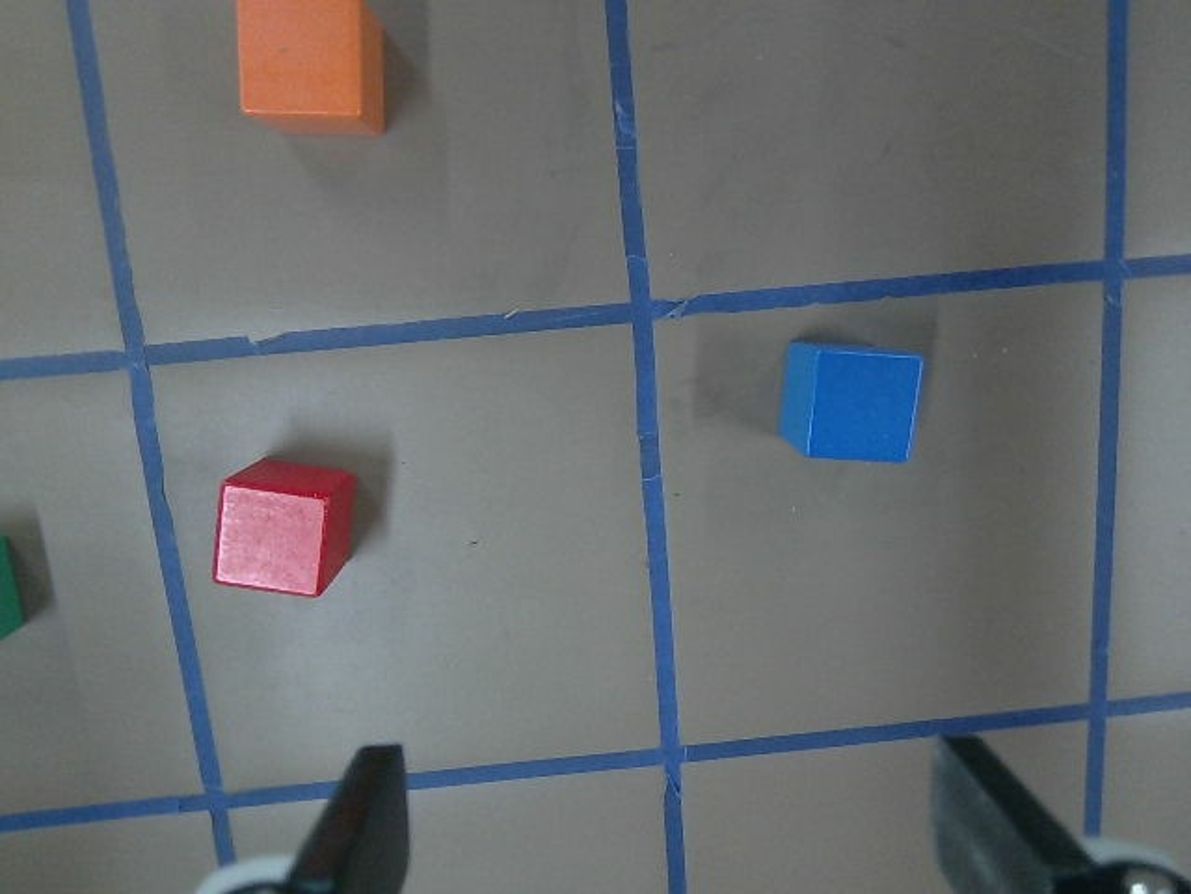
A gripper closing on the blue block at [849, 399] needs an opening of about 6.1 cm.
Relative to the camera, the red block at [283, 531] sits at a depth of 38.4 cm.
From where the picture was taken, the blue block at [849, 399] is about 38.4 cm away.
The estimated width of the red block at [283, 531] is 6.1 cm.
